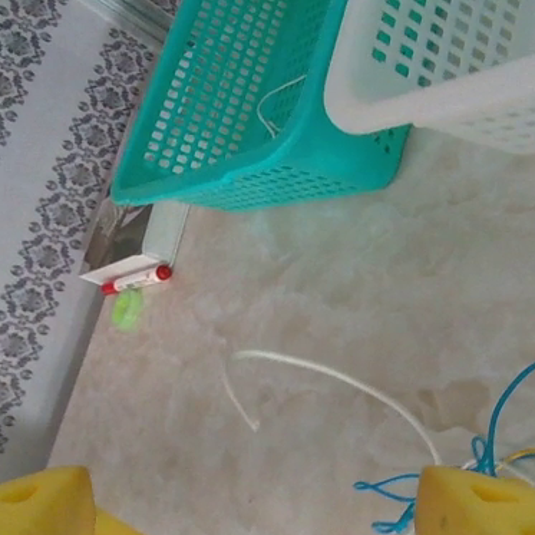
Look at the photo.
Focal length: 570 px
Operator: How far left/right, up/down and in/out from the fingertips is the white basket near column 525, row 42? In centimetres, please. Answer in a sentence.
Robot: Move the gripper 14.7 centimeters right, 5.7 centimeters up and 25.8 centimeters forward.
